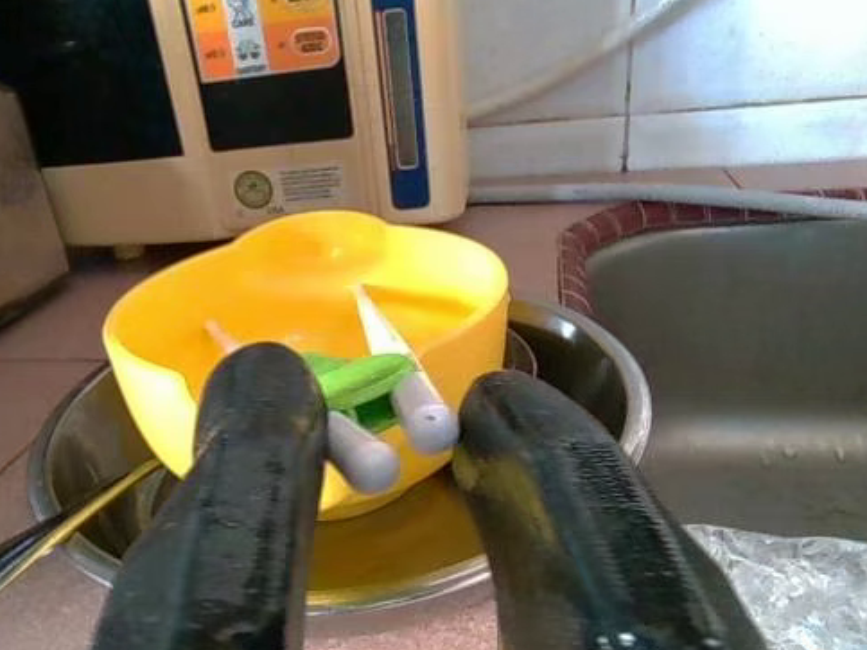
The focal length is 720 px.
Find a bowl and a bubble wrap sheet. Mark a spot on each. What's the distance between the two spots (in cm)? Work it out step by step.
Bowl: pixel (280, 284), depth ≈ 24.8 cm
Bubble wrap sheet: pixel (831, 604), depth ≈ 11.3 cm
Gap in the image plane ≈ 11.8 cm
Depth gap = 24.8 - 11.3 = 13.5 cm
Straight-line distance = sqrt(gap in the image plane^2 + depth gap^2) = sqrt(11.8^2 + 13.5^2) = 17.9 cm
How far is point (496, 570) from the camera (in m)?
0.085
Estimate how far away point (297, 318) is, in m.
0.245
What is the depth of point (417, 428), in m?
0.099
